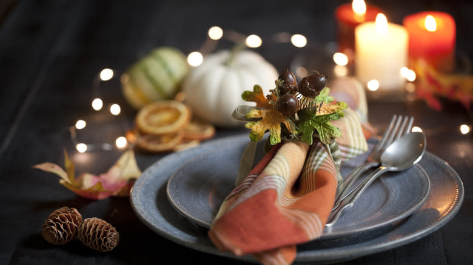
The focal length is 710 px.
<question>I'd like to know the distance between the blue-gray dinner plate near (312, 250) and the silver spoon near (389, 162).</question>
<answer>13.1 centimetres</answer>
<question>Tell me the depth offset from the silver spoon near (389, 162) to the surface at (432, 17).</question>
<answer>24.4 centimetres</answer>
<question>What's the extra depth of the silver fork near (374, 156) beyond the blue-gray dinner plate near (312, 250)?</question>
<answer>10.8 centimetres</answer>
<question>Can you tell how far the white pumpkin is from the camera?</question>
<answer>78.9 centimetres</answer>
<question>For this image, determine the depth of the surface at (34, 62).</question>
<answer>99.0 centimetres</answer>
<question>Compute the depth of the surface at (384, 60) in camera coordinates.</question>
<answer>82.6 centimetres</answer>
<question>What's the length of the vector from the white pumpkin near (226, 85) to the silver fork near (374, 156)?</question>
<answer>23.9 centimetres</answer>
